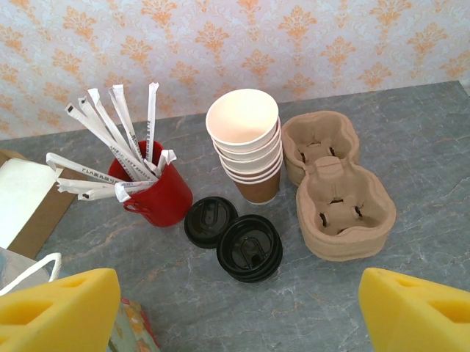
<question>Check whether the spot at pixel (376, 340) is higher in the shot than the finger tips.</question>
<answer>no</answer>
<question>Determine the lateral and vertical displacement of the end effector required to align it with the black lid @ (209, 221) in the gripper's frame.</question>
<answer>left: 46 mm, then down: 197 mm</answer>
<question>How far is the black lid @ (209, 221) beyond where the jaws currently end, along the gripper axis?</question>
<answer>312 mm</answer>
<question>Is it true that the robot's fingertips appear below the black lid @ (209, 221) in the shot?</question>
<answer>yes</answer>
